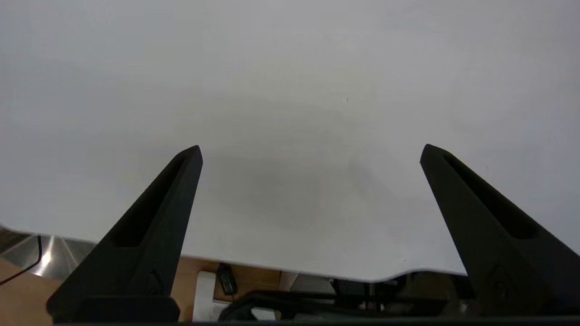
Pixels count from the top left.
Query: For this photo, is the surface at <460, 137> or the surface at <351, 290> closer to the camera?
Result: The surface at <460, 137>
Query: For this photo, is the surface at <448, 259> or the surface at <187, 14> closer to the camera?
Result: The surface at <187, 14>
Query: How far from the camera would you say the surface at <562, 163> is? Give it in cm.
Result: Approximately 27.5 centimeters
Query: Estimate how far from the lens the surface at <355, 122> is. Give it in cm.
Result: Approximately 26.2 centimeters
